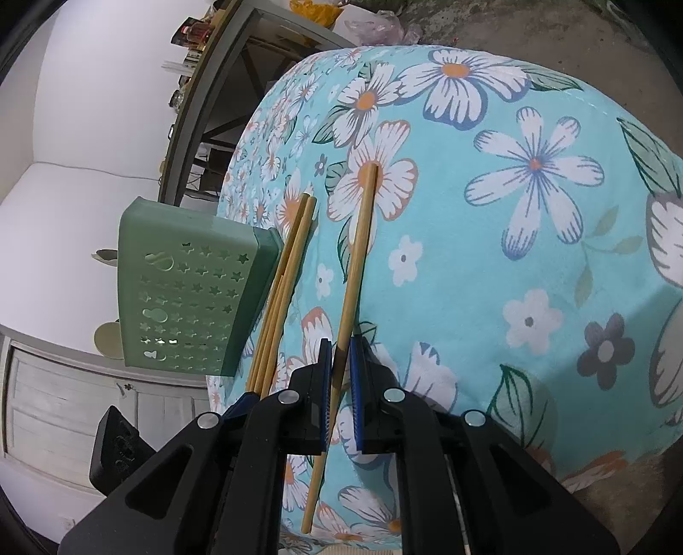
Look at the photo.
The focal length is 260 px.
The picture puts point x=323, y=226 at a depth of 0.155 m.
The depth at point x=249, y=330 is 0.249 m.
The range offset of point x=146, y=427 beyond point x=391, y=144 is 0.991 m.
